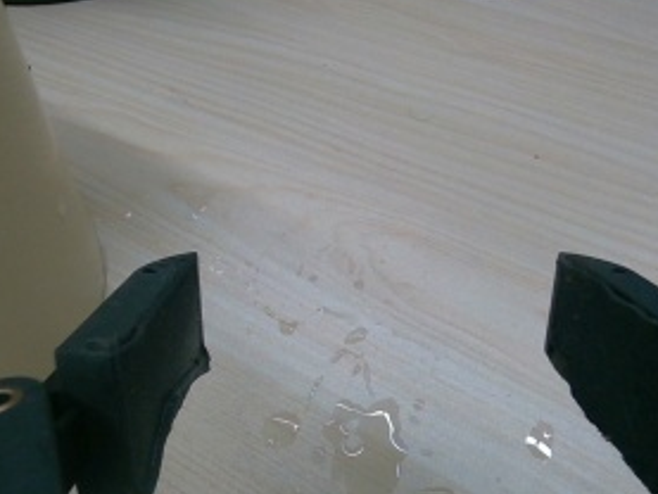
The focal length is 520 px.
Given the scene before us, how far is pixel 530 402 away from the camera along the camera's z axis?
0.525 ft

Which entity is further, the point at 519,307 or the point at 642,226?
the point at 642,226

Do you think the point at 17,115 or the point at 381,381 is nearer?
the point at 17,115

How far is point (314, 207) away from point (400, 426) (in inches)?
3.74

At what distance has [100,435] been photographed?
0.066 m

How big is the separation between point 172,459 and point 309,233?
0.095 metres

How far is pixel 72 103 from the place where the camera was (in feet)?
0.845

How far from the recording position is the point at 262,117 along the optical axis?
9.93 inches

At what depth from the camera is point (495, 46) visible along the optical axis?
30.2cm

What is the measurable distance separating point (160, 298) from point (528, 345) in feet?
0.443

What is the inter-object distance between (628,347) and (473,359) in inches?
3.73

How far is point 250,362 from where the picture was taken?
6.59 inches

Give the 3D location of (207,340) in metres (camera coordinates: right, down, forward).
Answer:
(-0.040, 0.031, 0.172)

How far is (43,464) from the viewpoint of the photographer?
0.051 m

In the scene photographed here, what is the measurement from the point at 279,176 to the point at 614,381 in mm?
167

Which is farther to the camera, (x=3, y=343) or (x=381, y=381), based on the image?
(x=381, y=381)

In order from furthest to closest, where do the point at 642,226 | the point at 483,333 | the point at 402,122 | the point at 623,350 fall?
the point at 402,122, the point at 642,226, the point at 483,333, the point at 623,350

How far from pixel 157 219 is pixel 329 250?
7.0 centimetres

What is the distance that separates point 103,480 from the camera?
6.7 centimetres

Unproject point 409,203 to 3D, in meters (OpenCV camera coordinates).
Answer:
(0.034, -0.018, 0.216)

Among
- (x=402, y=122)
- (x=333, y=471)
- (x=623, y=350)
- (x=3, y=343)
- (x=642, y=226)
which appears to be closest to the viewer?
(x=623, y=350)

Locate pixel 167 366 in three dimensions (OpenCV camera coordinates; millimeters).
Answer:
(-25, 18, 79)

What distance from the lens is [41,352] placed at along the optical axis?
142mm
